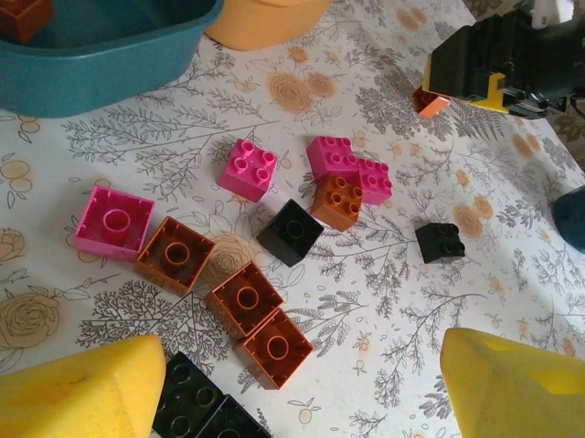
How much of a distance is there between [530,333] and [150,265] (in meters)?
0.346

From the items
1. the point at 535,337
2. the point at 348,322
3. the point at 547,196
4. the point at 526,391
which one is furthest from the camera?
the point at 547,196

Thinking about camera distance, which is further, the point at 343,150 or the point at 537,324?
the point at 537,324

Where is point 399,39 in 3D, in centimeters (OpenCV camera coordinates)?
(13.5, -23.3, 45.8)

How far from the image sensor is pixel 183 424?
0.164 meters

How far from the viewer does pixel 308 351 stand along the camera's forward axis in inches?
8.02

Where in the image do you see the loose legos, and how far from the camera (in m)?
(248,297), 0.209 m

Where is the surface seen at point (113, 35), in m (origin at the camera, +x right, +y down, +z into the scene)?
(-0.131, -0.133, 0.254)

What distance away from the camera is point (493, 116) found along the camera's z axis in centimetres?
49.0

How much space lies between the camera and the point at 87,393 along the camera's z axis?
64 millimetres

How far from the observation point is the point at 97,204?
0.189 metres

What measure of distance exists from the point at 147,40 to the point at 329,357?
21.7 centimetres

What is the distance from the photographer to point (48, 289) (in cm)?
17.9

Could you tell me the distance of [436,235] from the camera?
30.4 cm

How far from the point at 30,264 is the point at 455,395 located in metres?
0.199

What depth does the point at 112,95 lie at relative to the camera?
0.220m

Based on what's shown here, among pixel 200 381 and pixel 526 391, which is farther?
pixel 200 381

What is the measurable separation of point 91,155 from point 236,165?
0.288 ft
